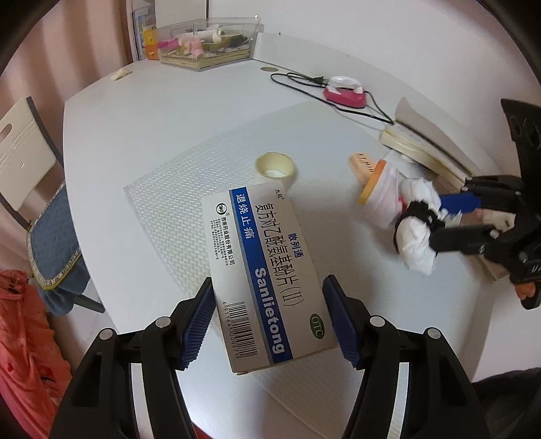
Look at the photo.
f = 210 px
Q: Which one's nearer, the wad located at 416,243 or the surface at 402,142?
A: The wad located at 416,243.
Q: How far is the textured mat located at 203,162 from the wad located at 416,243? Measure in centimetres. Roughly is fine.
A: 23 centimetres.
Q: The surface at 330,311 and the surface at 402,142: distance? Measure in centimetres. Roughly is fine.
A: 32 centimetres.
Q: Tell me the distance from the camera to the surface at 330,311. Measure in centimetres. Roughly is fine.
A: 10 centimetres.
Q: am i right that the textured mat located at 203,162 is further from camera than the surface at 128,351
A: Yes.
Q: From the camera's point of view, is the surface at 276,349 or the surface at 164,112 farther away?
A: The surface at 164,112.
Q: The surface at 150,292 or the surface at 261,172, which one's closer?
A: The surface at 150,292.
